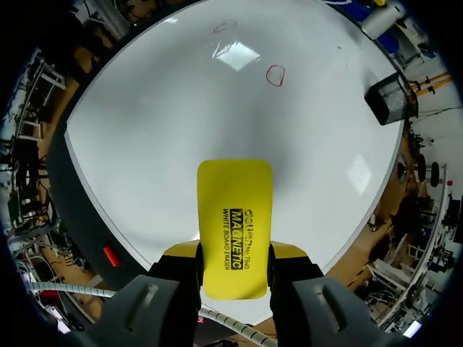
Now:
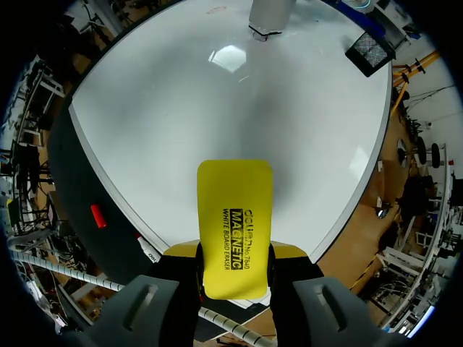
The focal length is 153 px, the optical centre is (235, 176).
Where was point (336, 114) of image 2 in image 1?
[340, 184]
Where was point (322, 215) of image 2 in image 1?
hidden
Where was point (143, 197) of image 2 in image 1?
[155, 254]
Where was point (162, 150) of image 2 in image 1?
[168, 219]
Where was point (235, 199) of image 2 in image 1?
moved
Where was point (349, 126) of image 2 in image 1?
[348, 195]
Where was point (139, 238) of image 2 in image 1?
hidden
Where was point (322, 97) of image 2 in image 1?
[330, 166]
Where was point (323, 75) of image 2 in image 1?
[336, 135]
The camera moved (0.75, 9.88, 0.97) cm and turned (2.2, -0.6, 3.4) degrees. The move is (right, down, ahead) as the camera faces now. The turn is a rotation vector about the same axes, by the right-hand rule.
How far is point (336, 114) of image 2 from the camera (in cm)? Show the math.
Match in image 1: (340, 184)
Lens distortion: too large to triangulate
Estimated depth ≈ 17.1 cm
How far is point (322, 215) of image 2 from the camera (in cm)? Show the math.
Match in image 1: hidden, so can't triangulate
Estimated depth ≈ 16.7 cm
